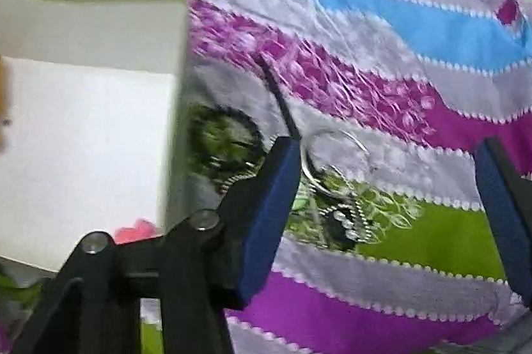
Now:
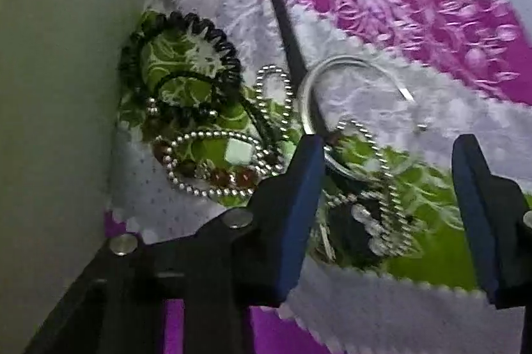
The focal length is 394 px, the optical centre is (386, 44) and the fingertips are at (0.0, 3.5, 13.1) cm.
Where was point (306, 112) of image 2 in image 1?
[302, 161]
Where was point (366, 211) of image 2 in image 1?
[342, 214]
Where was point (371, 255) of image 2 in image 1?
[348, 241]
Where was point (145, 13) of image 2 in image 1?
[196, 106]
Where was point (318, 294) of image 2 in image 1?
[319, 266]
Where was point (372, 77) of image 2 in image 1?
[340, 138]
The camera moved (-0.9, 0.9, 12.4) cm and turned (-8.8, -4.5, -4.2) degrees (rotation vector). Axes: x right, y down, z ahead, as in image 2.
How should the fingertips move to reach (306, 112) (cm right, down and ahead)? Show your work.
Same point in image 1: (302, 161)
Lens distortion: too large to triangulate
Depth: about 17.2 cm
Right of the camera = (x - centre x) * depth / focal length = (306 - 386) * 17.2 / 394 = -3.5 cm
Down from the camera = (y - centre y) * depth / focal length = (112 - 44) * 17.2 / 394 = 3.0 cm
Offset = (right, down, depth) - fingertips = (-3.5, 3.0, 17.2) - (0.0, 3.5, 13.1) = (-3.5, -0.5, 4.1) cm
Would closing now pinch that exact spot? no
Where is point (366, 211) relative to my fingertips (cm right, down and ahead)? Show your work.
Same point in image 1: (342, 214)
Lens distortion: too large to triangulate
Depth: about 15.4 cm
Right of the camera: about -0.8 cm
Down from the camera: about 7.0 cm
Offset = (right, down, depth) - fingertips = (-0.8, 7.0, 15.4) - (0.0, 3.5, 13.1) = (-0.8, 3.5, 2.3) cm
Would closing now pinch that exact spot? no
